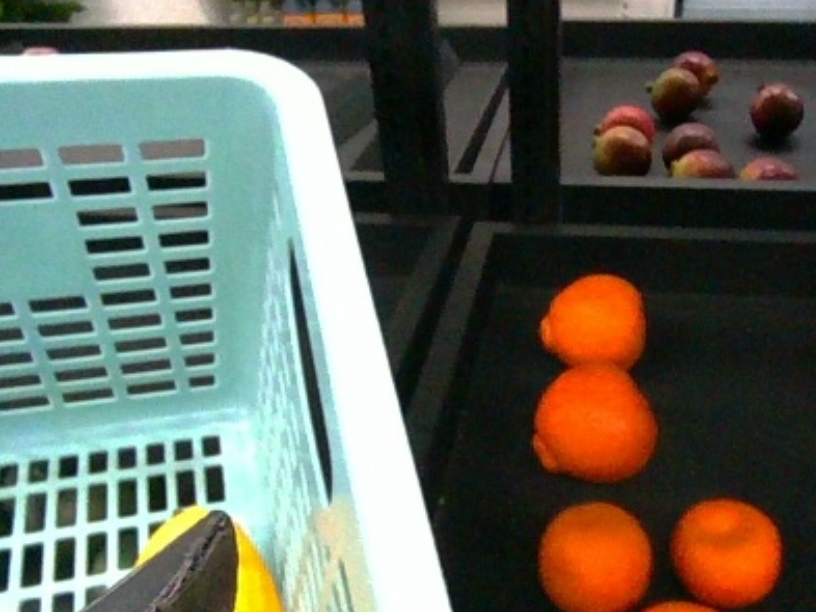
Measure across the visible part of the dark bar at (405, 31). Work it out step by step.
True size ≈ 6.1 cm
Endpoints: (367, 37), (437, 28)
Apparent size = √((437 - 367)² + (37 - 28)²) = 71 px
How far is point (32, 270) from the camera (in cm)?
35.4
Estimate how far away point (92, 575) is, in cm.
37.5
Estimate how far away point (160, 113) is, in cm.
32.2
